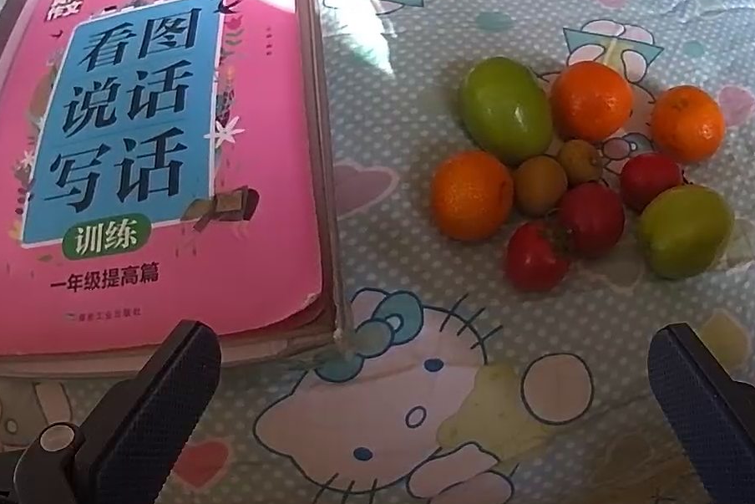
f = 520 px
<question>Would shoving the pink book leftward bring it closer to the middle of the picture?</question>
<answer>no</answer>
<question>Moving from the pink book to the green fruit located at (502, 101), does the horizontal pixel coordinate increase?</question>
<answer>yes</answer>
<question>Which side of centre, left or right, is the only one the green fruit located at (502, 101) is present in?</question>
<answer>right</answer>
